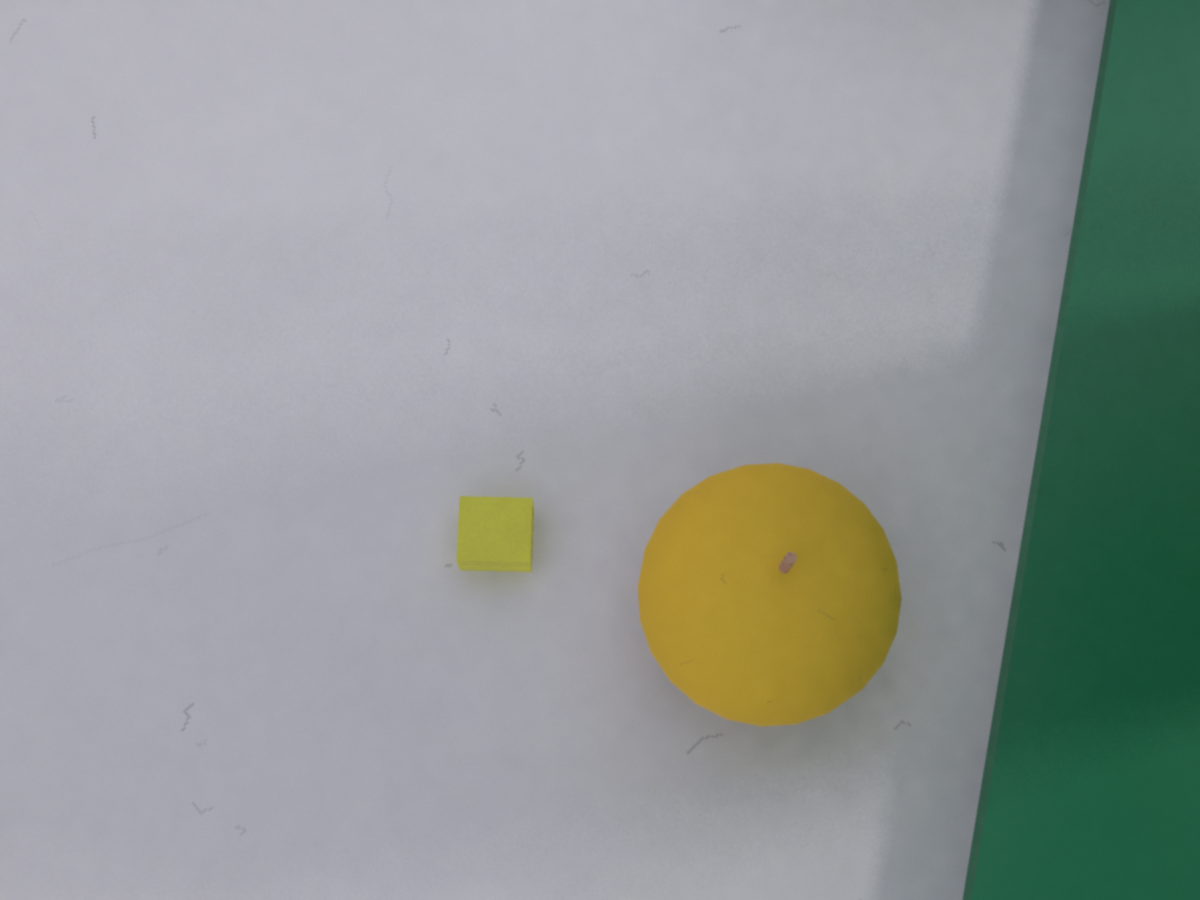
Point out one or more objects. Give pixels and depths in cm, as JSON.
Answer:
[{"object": "block", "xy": [495, 534], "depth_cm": 35.5}]

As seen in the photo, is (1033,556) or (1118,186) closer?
(1033,556)

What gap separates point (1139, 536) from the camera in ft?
1.18

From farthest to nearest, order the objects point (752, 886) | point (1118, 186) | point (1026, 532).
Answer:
1. point (1118, 186)
2. point (1026, 532)
3. point (752, 886)

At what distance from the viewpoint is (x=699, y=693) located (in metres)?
0.32

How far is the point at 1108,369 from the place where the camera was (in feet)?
1.23

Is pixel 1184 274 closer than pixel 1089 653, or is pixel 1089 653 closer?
pixel 1089 653

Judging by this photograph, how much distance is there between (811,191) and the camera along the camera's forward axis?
1.301 ft

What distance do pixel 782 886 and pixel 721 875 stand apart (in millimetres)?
15

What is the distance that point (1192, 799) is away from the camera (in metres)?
0.34

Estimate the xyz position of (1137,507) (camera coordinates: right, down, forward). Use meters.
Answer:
(0.138, 0.015, 0.362)

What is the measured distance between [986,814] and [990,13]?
22.9 centimetres

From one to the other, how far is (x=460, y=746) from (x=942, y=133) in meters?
0.22

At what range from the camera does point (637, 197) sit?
0.40 m

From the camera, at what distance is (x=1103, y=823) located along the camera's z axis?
339 mm

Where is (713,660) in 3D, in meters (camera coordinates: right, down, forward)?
(0.025, 0.046, 0.311)

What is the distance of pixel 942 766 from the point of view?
13.81 inches

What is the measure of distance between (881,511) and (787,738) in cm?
6.4
